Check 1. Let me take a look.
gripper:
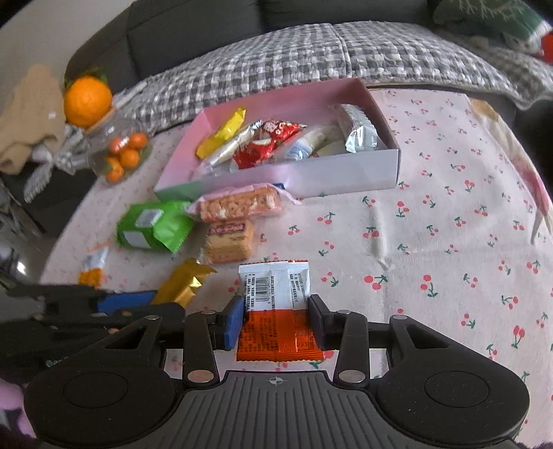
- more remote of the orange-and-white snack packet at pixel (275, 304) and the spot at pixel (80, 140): the spot at pixel (80, 140)
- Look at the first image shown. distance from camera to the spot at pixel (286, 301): 13.3 cm
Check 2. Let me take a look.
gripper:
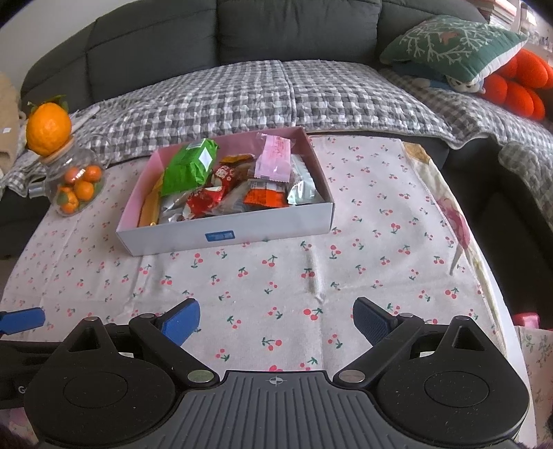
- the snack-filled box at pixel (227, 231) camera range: 27.1 cm
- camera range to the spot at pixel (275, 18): 61.5 cm
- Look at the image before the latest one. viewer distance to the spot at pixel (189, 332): 7.8 cm
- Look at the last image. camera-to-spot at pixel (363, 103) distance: 41.9 cm
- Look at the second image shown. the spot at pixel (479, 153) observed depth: 41.2 cm
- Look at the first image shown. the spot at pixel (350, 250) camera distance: 19.9 cm
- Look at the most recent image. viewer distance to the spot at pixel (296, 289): 24.6 cm
